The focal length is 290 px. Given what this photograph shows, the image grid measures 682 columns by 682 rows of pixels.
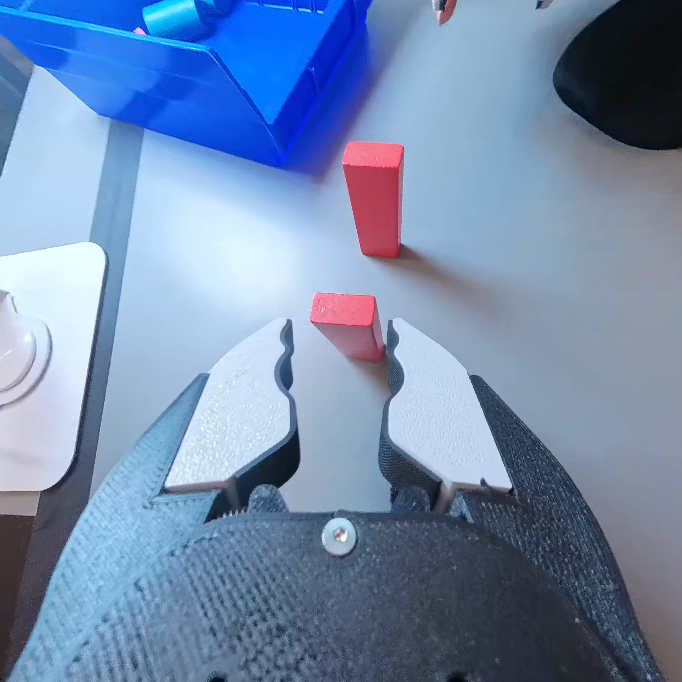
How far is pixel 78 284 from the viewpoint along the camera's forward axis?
276mm

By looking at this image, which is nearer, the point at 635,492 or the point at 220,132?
the point at 635,492

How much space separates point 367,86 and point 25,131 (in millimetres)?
423

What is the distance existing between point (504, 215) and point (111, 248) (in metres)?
0.359

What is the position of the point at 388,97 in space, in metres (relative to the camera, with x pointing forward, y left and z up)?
(0.264, -0.044, 0.225)

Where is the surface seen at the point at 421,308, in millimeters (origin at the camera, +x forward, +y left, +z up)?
(215, -60, 24)

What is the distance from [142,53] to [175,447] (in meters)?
0.274

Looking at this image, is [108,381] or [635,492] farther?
[108,381]

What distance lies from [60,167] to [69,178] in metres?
0.024

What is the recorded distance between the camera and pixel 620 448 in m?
0.173

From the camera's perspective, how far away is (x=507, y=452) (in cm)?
6.9

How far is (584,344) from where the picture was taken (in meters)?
0.189

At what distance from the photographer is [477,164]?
0.233 meters

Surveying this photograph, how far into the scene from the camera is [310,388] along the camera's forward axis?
21.6cm

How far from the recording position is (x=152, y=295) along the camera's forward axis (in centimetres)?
26.2

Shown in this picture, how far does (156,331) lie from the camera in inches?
9.93

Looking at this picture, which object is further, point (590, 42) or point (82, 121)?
point (82, 121)
